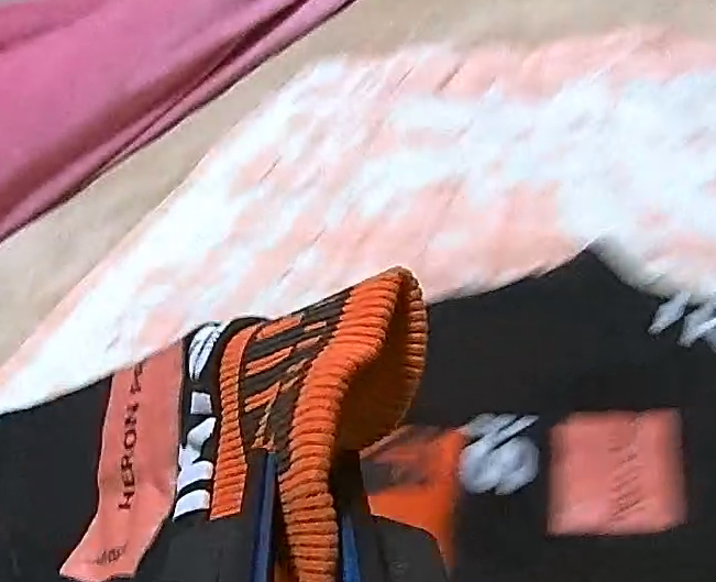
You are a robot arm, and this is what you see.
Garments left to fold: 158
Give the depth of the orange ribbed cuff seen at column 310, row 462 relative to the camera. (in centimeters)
about 10.2 cm

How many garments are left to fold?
There are 158 garments left to fold.

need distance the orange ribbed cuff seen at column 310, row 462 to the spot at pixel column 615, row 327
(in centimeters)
about 19.7 cm

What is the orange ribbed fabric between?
It is between the jaws of the gripper.

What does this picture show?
It shows a close-up of a black garment with orange ribbed trim and printed patches, held by a gripper above other fabric and a tan surface.

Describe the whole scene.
A gripper at the bottom holds an orange and black ribbed edge of a dark garment that has white lettering and salmon-colored patches. Behind it is a blurry pink and white fabric on a tan surface. A piece of deeper pink fabric lies in the upper left corner.

